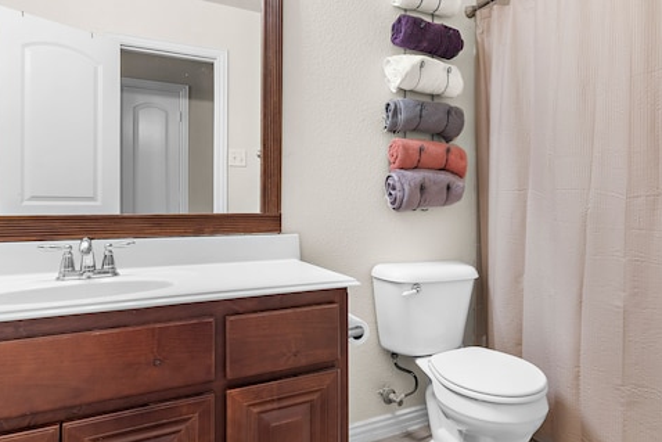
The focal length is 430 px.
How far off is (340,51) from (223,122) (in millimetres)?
561

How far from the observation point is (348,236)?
5.82 feet

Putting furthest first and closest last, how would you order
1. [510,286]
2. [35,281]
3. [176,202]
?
[510,286] > [176,202] > [35,281]

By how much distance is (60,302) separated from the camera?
0.92 m

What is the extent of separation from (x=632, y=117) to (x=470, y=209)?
85 cm

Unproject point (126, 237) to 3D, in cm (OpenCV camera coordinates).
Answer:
(-64, 5, 142)

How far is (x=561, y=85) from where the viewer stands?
1.54 m

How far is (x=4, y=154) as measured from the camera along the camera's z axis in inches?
52.2

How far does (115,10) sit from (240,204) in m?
0.73

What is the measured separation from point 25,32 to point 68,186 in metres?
0.46

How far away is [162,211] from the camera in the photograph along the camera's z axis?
147 cm

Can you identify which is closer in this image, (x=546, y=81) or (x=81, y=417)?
(x=81, y=417)

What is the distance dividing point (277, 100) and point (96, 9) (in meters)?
0.61

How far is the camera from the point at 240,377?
106 cm

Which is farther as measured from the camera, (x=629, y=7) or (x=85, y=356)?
(x=629, y=7)

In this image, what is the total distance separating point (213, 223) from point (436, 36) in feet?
3.97

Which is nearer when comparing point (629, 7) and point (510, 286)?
point (629, 7)

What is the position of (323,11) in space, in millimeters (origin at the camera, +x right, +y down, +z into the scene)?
(-26, -832, 1681)

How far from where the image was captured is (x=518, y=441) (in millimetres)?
1387

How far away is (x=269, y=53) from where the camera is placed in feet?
5.16

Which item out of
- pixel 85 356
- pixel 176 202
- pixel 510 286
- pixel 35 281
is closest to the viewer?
pixel 85 356

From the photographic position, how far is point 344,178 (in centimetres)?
175

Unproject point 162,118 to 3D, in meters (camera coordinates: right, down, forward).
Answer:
(-0.56, -0.34, 1.47)
